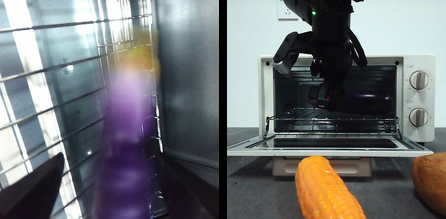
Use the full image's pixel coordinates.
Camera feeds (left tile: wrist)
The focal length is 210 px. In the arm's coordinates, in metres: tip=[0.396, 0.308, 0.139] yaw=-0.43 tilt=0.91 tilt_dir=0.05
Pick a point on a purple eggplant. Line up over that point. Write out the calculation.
Purple eggplant: pixel (126, 173)
Going straight down, the gripper lands at: (26, 139)
Gap right in the picture ≈ 0.029 m
Gap up in the picture ≈ -0.018 m
Picture right, in the arm's axes = (cos(yaw), sin(yaw)) = (cos(-0.43), sin(-0.43)) = (0.909, -0.417)
Picture up, in the arm's axes = (-sin(yaw), cos(yaw)) = (0.417, 0.909)
Move = gap right × picture right + gap up × picture up = 0.029 × (0.909, -0.417) + (-0.018) × (0.417, 0.909) = (0.019, -0.028) m
New position = tip + move = (0.396, 0.308) + (0.019, -0.028) = (0.415, 0.280) m
Length of the move = √(0.019² + (-0.028)²) = 0.034 m
Lined up already (within 0.02 m)? 0.034 ≥ 0.02, so no
